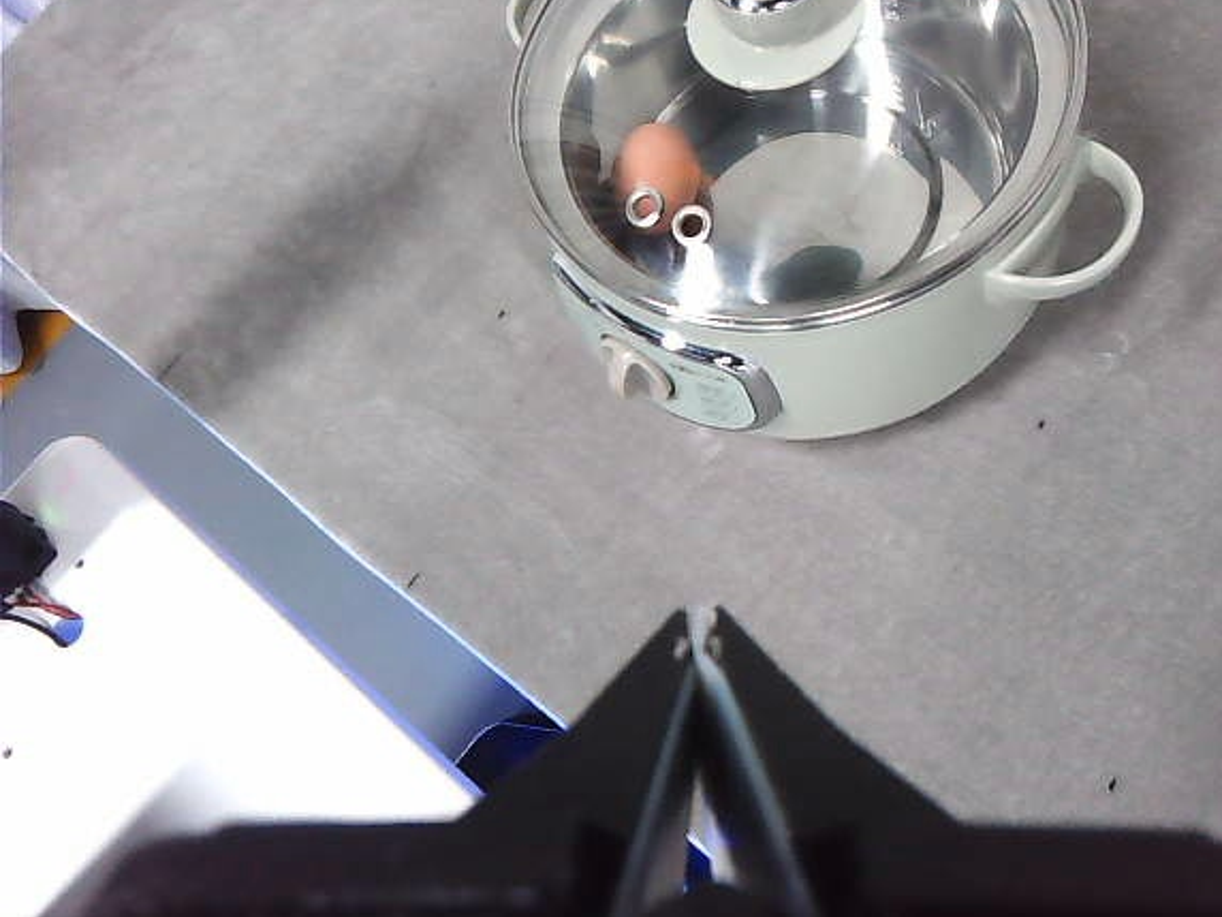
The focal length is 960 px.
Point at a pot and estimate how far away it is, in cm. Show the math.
Position in the image: (857, 368)
Endpoints: (530, 190), (1141, 190)
Span in pixels = 1141 - 530 = 611 px
True span ≈ 24.7 cm
Distance = focal length * true span / span in pixels = 960 * 24.7 / 611 = 38.8 cm
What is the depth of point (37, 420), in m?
1.552
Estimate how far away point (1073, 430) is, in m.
0.468
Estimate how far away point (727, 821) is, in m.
0.105
